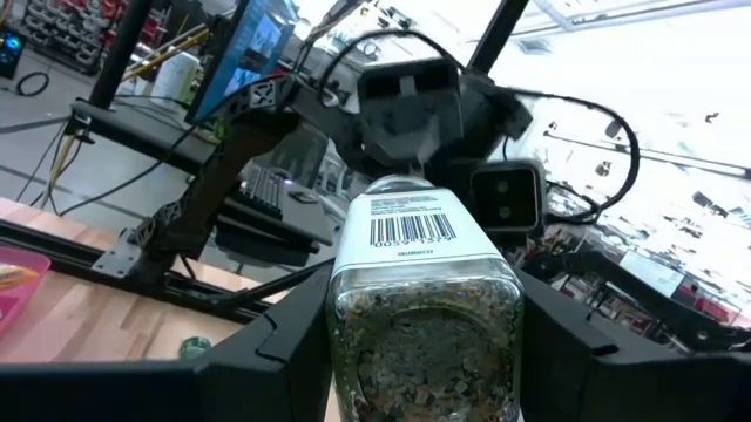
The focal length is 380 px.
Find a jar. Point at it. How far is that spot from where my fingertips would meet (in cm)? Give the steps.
Where the fingertips would meet: at (414, 280), depth ≈ 11.0 cm
Jar: at (426, 298), depth ≈ 7.9 cm
Ahead = object depth - fingertip depth = 7.9 - 11.0 = -3.1 cm
Right of the fingertips ≈ 0.0 cm
Down from the fingertips ≈ -0.2 cm
Distance = √(ahead² + right² + down²) = √((-3.1)² + 0.0² + (-0.2)²) = 3.1 cm
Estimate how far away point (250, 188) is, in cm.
119.9
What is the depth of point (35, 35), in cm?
454.6
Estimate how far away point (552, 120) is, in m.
5.232
